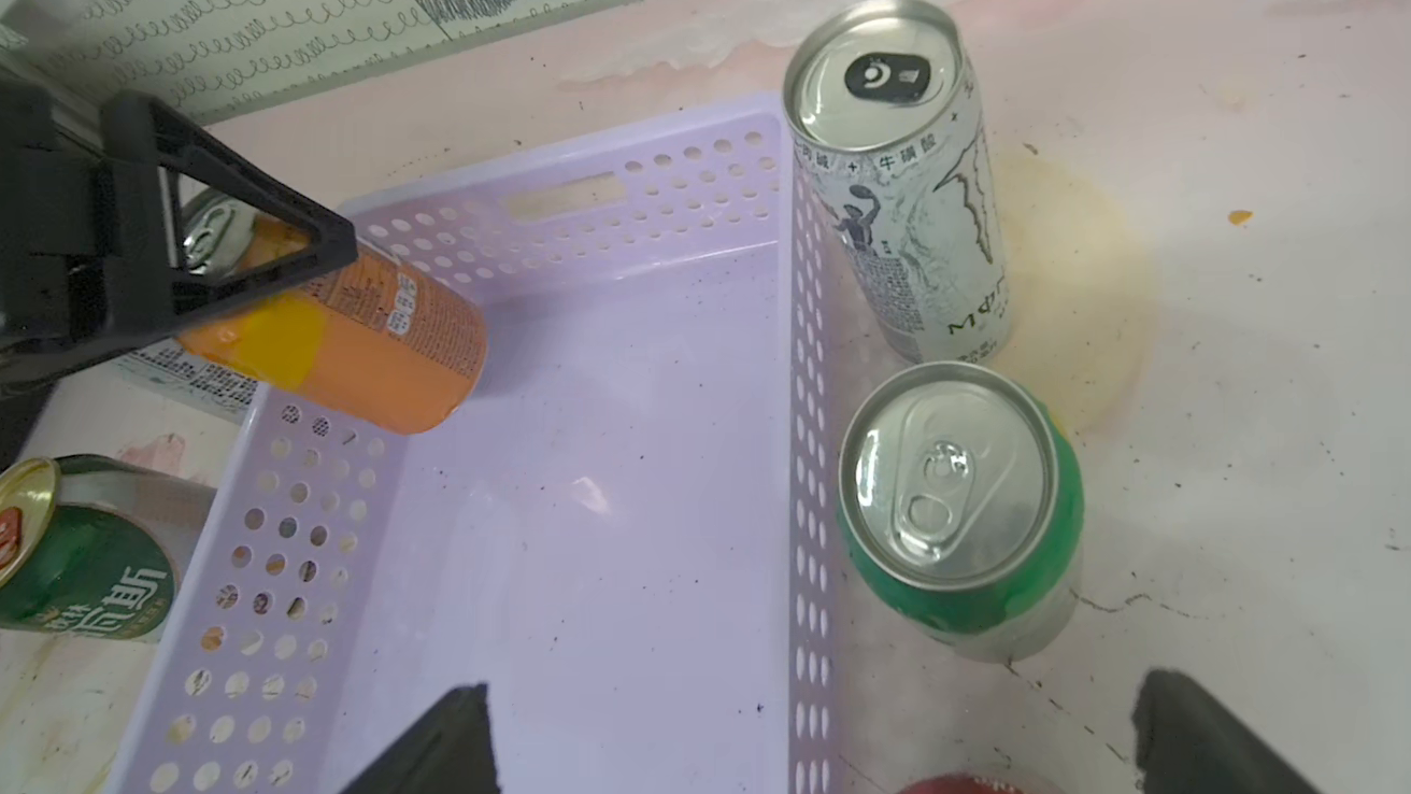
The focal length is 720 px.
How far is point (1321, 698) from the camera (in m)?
0.228
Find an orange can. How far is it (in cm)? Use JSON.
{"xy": [371, 340], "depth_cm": 29.9}
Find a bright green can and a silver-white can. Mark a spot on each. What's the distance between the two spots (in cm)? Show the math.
Bright green can: pixel (959, 484), depth ≈ 18.1 cm
Silver-white can: pixel (880, 81), depth ≈ 20.7 cm
Gap across the image ≈ 10.3 cm
Depth gap = 20.7 - 18.1 = 2.6 cm
Straight-line distance = √(gap across the image² + depth gap²) = √(10.3² + 2.6²) = 10.6 cm
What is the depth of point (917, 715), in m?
0.260
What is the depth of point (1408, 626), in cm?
22.9
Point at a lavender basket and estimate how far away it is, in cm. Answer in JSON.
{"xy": [579, 551], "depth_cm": 33.0}
